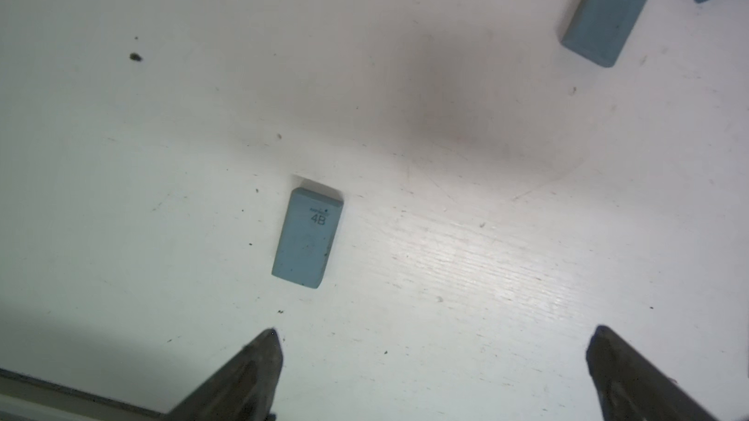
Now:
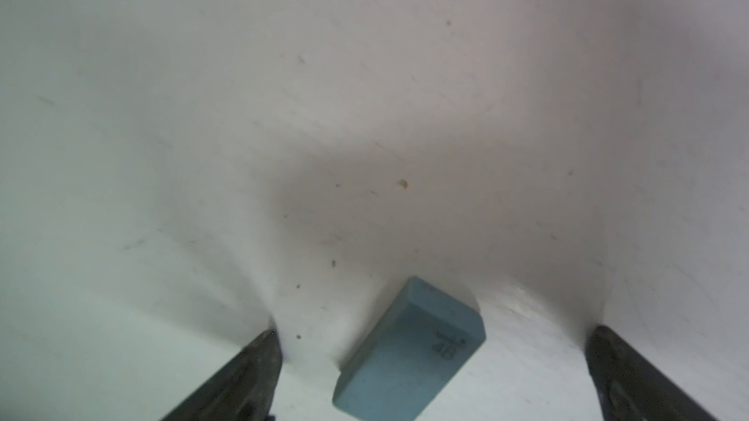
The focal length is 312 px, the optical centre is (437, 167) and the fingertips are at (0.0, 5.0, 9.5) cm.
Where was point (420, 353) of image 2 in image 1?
[306, 224]
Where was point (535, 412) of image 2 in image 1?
[402, 264]
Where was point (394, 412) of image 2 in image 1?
[306, 270]
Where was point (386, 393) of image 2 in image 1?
[297, 257]
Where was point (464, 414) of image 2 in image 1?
[360, 276]
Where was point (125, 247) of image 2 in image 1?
[152, 209]
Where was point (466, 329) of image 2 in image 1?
[327, 203]
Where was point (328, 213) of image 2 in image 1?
[247, 162]
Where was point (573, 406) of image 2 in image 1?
[423, 254]
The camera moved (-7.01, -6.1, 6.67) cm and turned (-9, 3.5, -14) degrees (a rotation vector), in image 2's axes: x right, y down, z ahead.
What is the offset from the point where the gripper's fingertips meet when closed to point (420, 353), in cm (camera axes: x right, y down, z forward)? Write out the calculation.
Match in image 1: (306, 224)
Lens distortion: small
With the camera's turn undone = (306, 224) rotated by (9, -3.5, 14) degrees = (280, 140)
Disparity in y = 140 − 353 = -213 px
Pixels from centre = 140 − 167 = -27 px
Depth = (focal length × move down − pixels from centre × move ahead) ÷ disparity = (312 × (-6.1) − (-27) × 6.67) ÷ (-213) = (-1903.2 − (-180.09)) ÷ (-213) = -1723.11 ÷ (-213) = 8.1 cm
Right of the camera ≈ -0.4 cm
Down from the camera ≈ 4.5 cm
Offset = (right, down, depth) − fingertips = (-0.4, 4.5, 8.1) − (0.0, 5.0, 9.5) = (-0.4, -0.5, -1.4) cm
Between the fingers? maybe
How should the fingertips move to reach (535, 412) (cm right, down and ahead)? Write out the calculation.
Match in image 1: (402, 264)
Lens distortion: small
With the camera's turn undone = (402, 264) rotated by (9, -3.5, 14) degrees = (368, 200)
Disparity in y = 200 − 412 = -212 px
Pixels from centre = 200 − 167 = 33 px
Depth = (focal length × move down − pixels from centre × move ahead) ÷ disparity = (312 × (-6.1) − 33 × 6.67) ÷ (-212) = (-1903.2 − 220.11) ÷ (-212) = -2123.31 ÷ (-212) = 10.0 cm
Right of the camera ≈ 3.2 cm
Down from the camera ≈ 7.4 cm
Offset = (right, down, depth) − fingertips = (3.2, 7.4, 10.0) − (0.0, 5.0, 9.5) = (3.2, 2.4, 0.5) cm
Between the fingers? no
